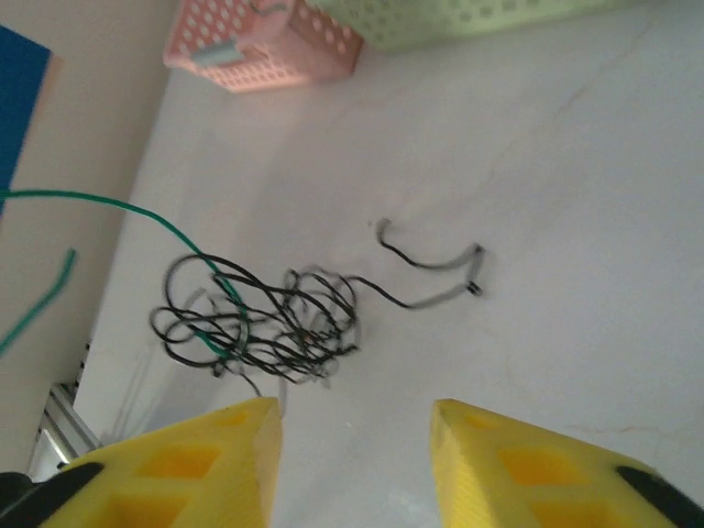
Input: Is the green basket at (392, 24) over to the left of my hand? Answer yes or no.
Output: No.
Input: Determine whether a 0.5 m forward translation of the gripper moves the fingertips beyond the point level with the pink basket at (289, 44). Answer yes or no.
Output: Yes.
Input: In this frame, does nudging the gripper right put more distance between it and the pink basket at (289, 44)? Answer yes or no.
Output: Yes.
